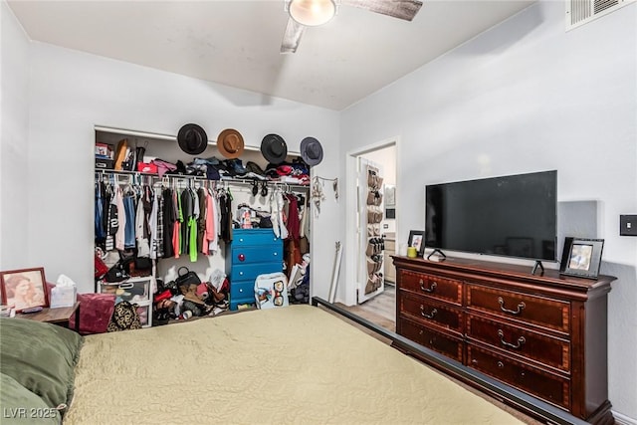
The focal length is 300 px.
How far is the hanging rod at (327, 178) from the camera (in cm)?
422.9
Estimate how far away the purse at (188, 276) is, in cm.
376.2
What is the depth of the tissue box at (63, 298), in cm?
214.1
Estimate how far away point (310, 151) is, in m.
4.039
